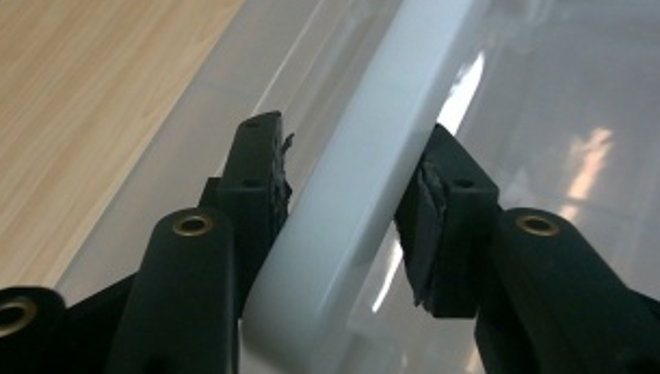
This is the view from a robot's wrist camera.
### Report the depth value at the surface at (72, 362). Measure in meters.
It's about 0.063 m away.

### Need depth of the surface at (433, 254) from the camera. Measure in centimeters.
It's 8.6 cm away.

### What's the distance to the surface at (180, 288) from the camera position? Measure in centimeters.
It's about 6.2 cm away.

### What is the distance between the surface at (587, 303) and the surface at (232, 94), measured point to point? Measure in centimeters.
About 32.4 cm.

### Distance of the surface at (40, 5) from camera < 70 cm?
yes

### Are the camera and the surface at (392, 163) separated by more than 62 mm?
yes

